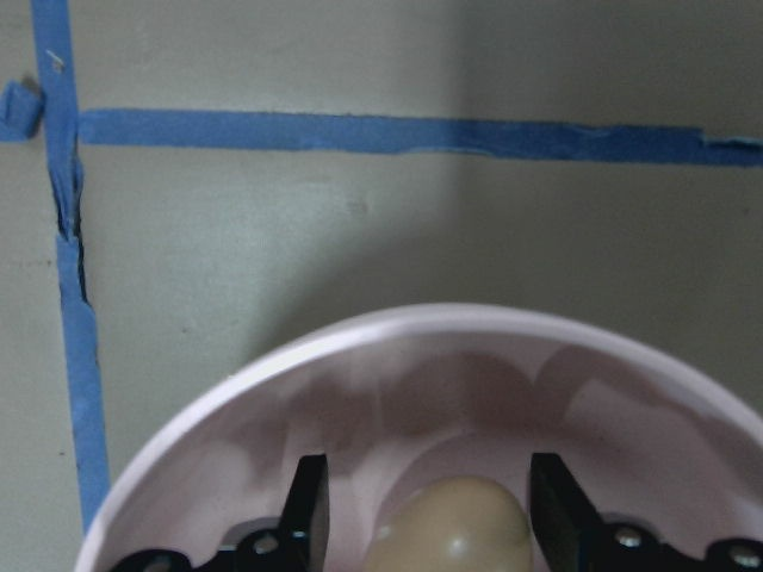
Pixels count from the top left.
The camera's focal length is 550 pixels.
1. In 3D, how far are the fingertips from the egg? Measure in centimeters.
The egg sits 1.6cm from the gripper's fingertips.
